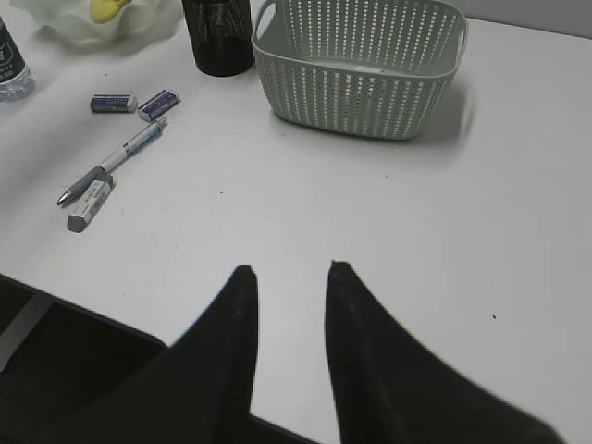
**Which object, the point at (203, 191) or the point at (516, 16), has more distance to the camera? Reply in plain English.**
Looks like the point at (516, 16).

**Relative to the camera, is the point at (450, 376) nearer than the point at (559, 190)? True or false?**
True

**I need to know which of the point at (18, 340) and the point at (8, 154) is farther from the camera. Reply in plain English.**
The point at (18, 340), it's more distant.

**For this image, determine the depth of the point at (353, 203). I need it in inches. No need to be exact. Reply in plain English.**
I'd estimate 17 inches.

**How far off is the point at (516, 16) from the point at (450, 376)? I need it in inches. No need to be exact. Reply in plain English.**
Just about 26 inches.

**Give me the direct distance from the point at (559, 190) to the point at (353, 203). I need it in inches. No need to be exact. Reply in plain English.**
Approximately 8 inches.

